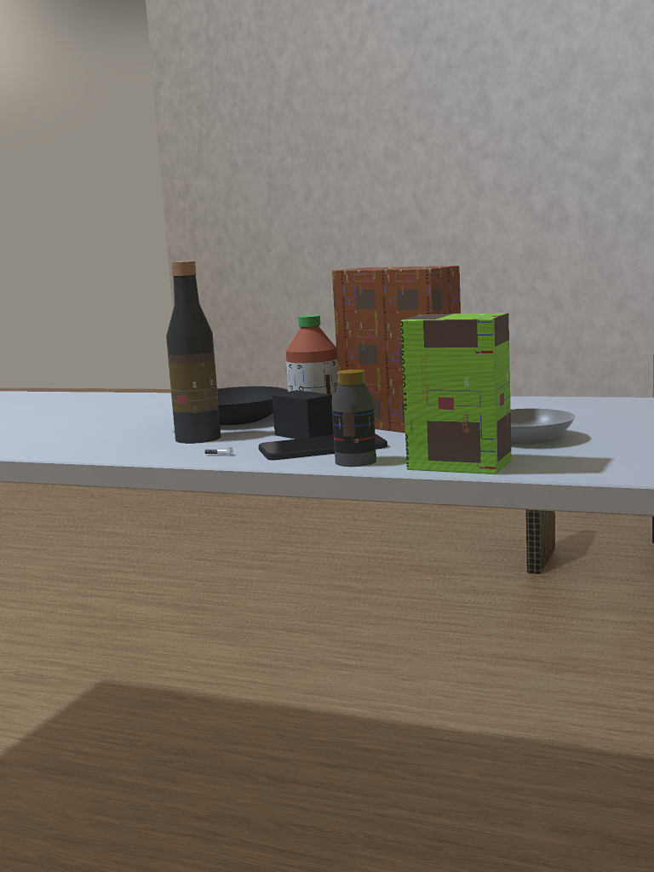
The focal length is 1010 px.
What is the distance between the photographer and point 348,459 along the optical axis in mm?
1128

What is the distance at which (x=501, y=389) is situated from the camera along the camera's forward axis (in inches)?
41.88

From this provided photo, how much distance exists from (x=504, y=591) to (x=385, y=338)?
1.541m

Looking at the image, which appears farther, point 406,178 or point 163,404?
point 406,178

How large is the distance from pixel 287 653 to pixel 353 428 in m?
1.352

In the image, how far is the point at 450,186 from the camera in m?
4.511

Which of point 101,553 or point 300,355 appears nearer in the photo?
point 300,355

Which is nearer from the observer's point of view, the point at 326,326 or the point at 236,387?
the point at 236,387

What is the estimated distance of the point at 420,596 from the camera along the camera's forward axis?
2.676 metres

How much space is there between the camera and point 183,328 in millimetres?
1281

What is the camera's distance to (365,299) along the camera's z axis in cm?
130.1

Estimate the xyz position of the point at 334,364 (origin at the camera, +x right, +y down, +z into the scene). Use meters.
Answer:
(0.010, -0.097, 1.367)

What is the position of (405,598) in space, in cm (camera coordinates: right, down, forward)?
(20.8, 42.9, 267.0)

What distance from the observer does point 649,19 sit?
3682 mm

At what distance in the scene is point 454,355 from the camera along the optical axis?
1050 millimetres

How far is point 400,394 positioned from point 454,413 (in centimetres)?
23.0

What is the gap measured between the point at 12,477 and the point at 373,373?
47.8 cm
